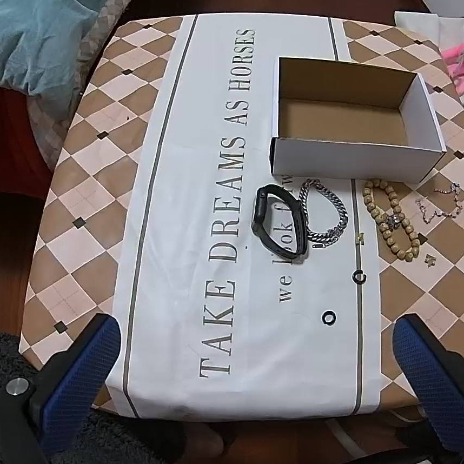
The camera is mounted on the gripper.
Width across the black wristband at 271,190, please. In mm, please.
54 millimetres

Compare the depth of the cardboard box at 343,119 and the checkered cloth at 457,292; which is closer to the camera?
the checkered cloth

